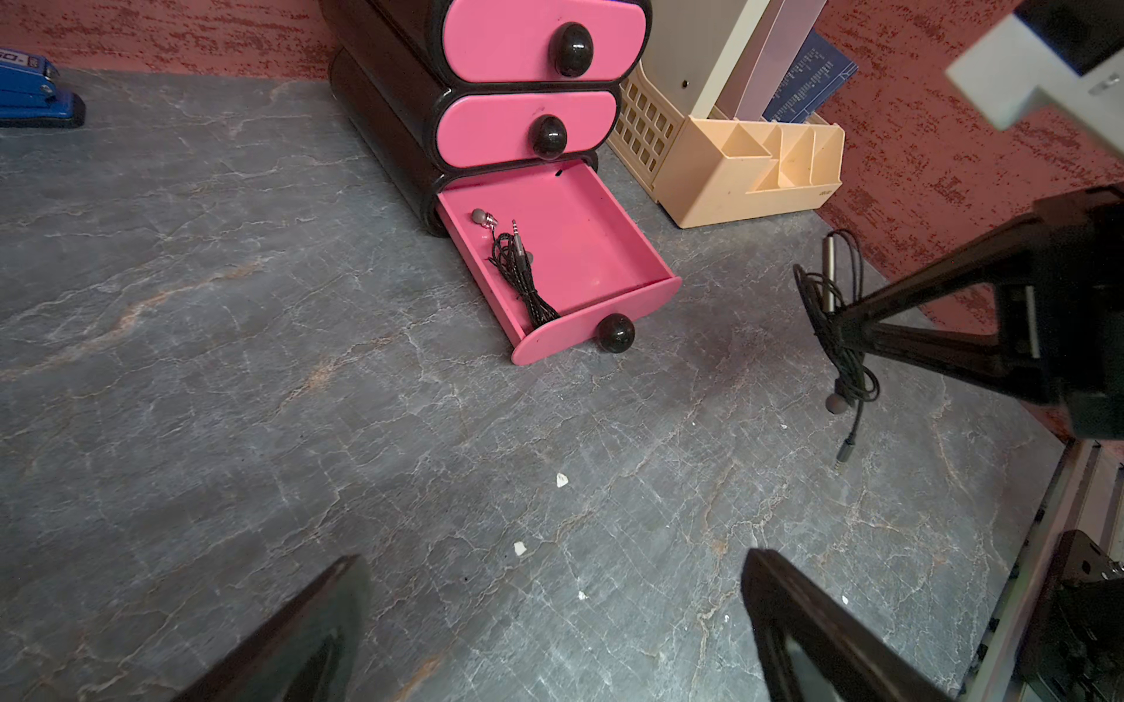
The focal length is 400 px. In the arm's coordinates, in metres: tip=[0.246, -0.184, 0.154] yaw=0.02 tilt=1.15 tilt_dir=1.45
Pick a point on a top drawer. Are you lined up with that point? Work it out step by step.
Top drawer: pixel (501, 42)
Going straight down, the gripper lands at: (475, 629)
Gap right in the image ≈ -0.038 m (as if seen from straight overhead; perspective puts the point's pixel right of the landing spot)
Gap up in the image ≈ 0.281 m
Image right, in the arm's axes = (cos(yaw), sin(yaw)) = (cos(0.02), sin(0.02)) = (1.000, 0.020)
Image up, in the arm's axes = (-sin(yaw), cos(yaw)) = (-0.020, 1.000)
Move = gap right * image right + gap up * image up = -0.038 * (1.000, 0.020) + 0.281 * (-0.020, 1.000) = (-0.044, 0.280) m
Target = tip + move = (0.246, -0.184) + (-0.044, 0.280) = (0.202, 0.096) m
Distance to move = sqrt((-0.044)^2 + 0.280^2) = 0.283 m
Lined up (within 0.02 m)? 0.283 >= 0.02, so no
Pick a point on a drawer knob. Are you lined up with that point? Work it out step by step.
Drawer knob: pixel (548, 130)
Going straight down, the gripper lands at: (475, 629)
Gap right in the image ≈ 0.006 m
Gap up in the image ≈ 0.296 m
Image right, in the arm's axes = (cos(yaw), sin(yaw)) = (cos(0.02), sin(0.02)) = (1.000, 0.020)
Image up, in the arm's axes = (-sin(yaw), cos(yaw)) = (-0.020, 1.000)
Move = gap right * image right + gap up * image up = 0.006 * (1.000, 0.020) + 0.296 * (-0.020, 1.000) = (0.000, 0.296) m
Target = tip + move = (0.246, -0.184) + (0.000, 0.296) = (0.246, 0.112) m
Distance to move = sqrt(0.000^2 + 0.296^2) = 0.296 m
Lined up (within 0.02 m)? 0.296 >= 0.02, so no
